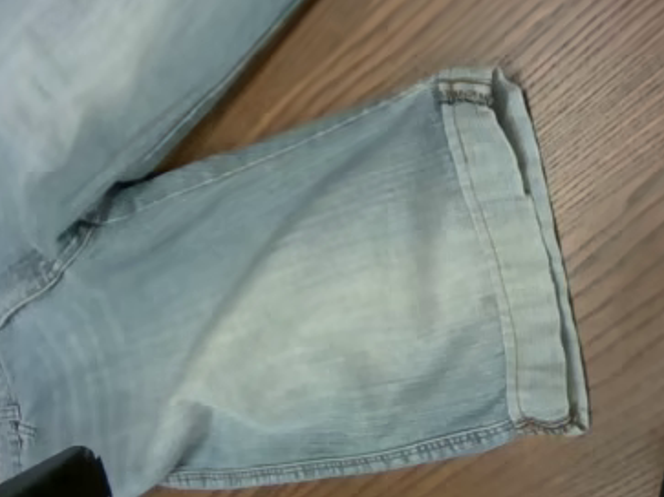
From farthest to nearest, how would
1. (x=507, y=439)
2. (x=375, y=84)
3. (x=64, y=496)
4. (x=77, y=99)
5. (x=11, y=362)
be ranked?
(x=11, y=362) → (x=77, y=99) → (x=375, y=84) → (x=507, y=439) → (x=64, y=496)

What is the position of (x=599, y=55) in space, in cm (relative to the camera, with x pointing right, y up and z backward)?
(12.8, 9.2, -27.5)

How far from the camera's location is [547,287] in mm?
295

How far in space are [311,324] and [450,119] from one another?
0.487ft

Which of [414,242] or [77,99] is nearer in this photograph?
[414,242]

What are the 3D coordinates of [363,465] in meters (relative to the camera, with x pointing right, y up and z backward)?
(0.020, -0.133, -0.360)

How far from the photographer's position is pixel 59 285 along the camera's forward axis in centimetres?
48.5

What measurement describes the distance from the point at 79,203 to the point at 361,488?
11.17 inches

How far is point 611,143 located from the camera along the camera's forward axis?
27.6 centimetres

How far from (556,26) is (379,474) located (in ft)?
0.894

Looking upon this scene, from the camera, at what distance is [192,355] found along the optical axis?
15.85 inches

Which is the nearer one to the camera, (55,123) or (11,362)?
(55,123)

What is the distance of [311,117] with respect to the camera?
358 millimetres

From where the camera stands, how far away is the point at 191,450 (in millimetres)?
425

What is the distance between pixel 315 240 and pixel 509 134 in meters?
0.124

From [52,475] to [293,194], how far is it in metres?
0.291

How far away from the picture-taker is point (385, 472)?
0.360 meters

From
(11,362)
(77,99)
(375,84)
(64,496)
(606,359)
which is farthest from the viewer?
(11,362)

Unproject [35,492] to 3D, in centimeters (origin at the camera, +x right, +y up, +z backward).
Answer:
(-3.8, -3.2, -7.9)

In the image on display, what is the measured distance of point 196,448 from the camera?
0.424m

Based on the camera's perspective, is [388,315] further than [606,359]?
Yes

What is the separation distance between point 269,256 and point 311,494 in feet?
0.526

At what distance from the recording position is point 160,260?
1.407 feet
